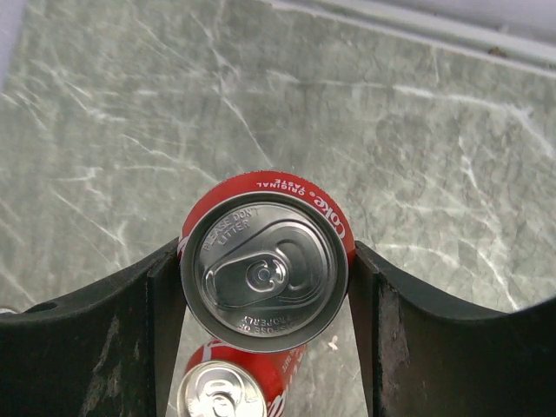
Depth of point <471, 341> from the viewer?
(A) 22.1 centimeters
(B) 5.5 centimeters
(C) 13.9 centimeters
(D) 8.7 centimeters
(B) 5.5 centimeters
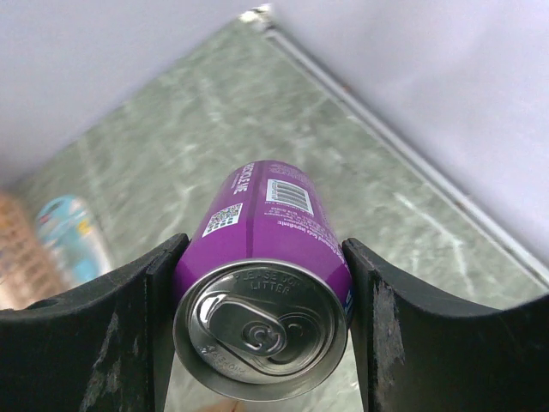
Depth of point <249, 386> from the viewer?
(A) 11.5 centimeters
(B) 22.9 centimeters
(A) 11.5 centimeters
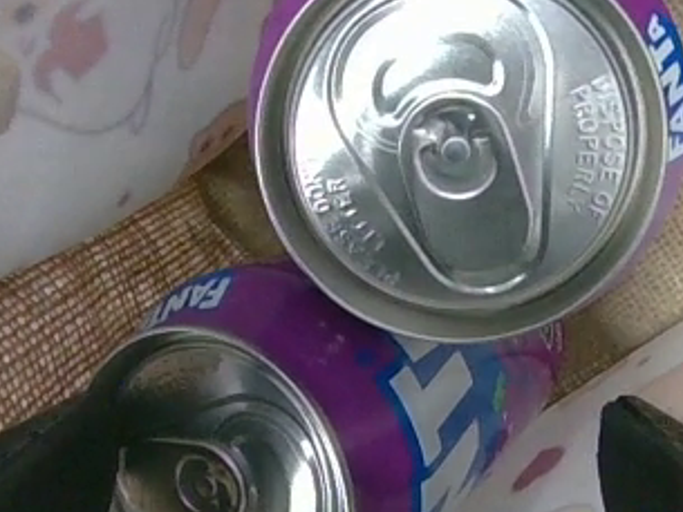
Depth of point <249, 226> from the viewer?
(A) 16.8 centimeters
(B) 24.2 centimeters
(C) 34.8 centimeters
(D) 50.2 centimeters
(B) 24.2 centimeters
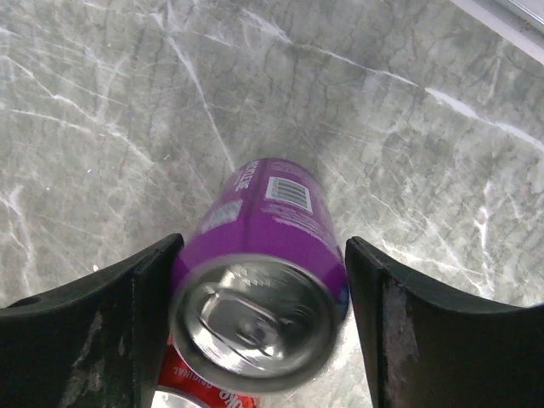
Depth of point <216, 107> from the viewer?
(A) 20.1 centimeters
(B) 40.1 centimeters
(A) 20.1 centimeters
